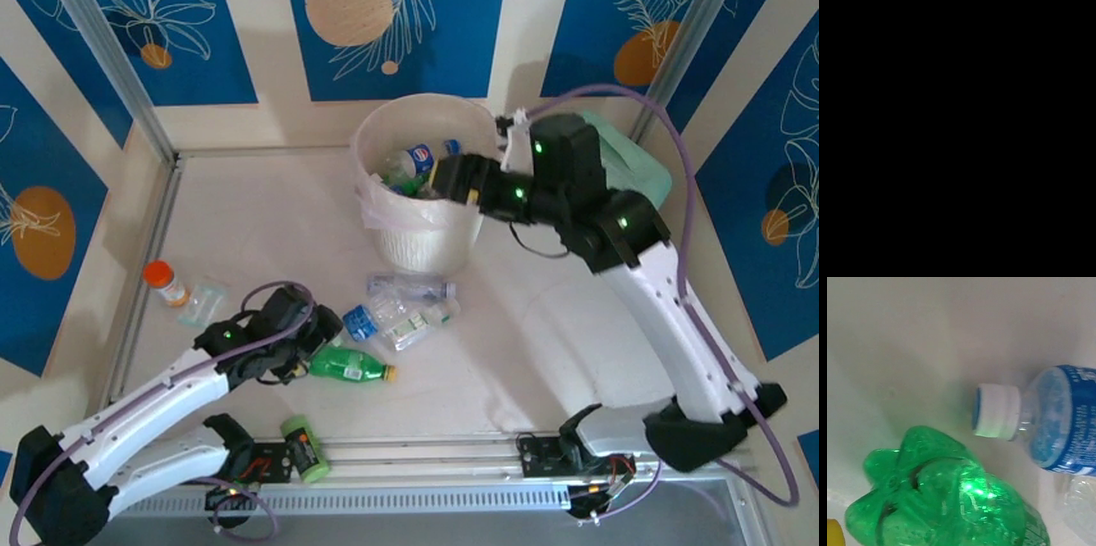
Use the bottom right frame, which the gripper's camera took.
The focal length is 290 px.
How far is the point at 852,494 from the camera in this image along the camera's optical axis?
163mm

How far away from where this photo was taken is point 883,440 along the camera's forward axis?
0.536 feet

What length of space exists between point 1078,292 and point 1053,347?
1.62 inches

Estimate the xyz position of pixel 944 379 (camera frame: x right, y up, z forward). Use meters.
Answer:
(-0.010, 0.019, 0.171)

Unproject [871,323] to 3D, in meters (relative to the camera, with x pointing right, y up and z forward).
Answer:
(-0.045, 0.044, 0.150)

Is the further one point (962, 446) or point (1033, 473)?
point (1033, 473)

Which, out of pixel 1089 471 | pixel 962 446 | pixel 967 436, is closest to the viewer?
pixel 962 446

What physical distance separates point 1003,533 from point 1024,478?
0.082 metres

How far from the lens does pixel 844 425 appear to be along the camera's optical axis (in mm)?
154

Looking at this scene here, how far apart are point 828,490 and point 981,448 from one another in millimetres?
92

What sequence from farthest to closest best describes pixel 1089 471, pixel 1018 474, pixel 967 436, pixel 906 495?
pixel 1018 474 → pixel 967 436 → pixel 1089 471 → pixel 906 495

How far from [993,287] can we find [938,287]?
34 millimetres

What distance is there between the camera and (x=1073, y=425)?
0.466 feet

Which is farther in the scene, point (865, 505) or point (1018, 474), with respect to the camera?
point (1018, 474)

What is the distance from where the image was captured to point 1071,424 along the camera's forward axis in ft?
0.467

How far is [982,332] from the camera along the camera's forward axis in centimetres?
17.5

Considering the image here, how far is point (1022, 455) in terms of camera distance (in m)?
0.206

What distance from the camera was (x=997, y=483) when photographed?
0.144m

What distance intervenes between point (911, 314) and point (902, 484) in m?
0.089

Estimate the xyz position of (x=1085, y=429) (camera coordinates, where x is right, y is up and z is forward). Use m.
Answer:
(0.062, -0.009, 0.142)

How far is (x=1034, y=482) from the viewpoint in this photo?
0.708 ft

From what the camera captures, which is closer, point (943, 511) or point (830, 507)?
point (943, 511)
